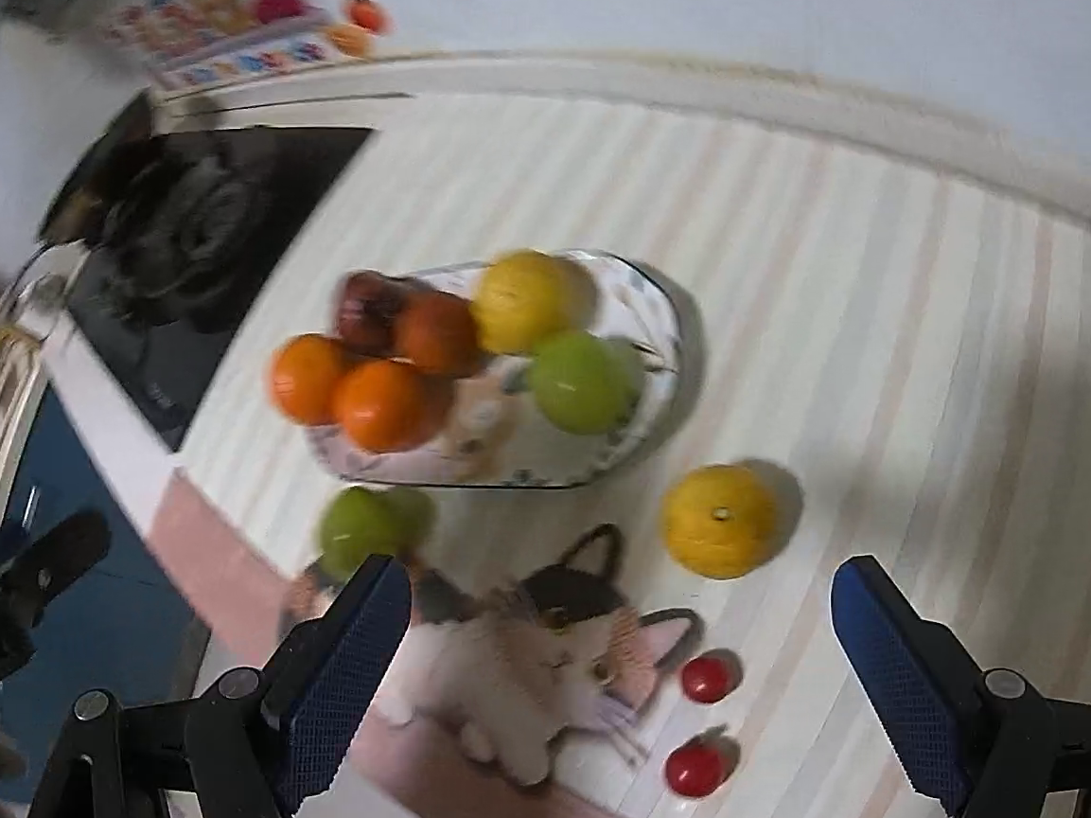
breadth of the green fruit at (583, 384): 6.2 centimetres
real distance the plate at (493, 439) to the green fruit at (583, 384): 8.6 centimetres
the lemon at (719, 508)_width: 5.7 centimetres
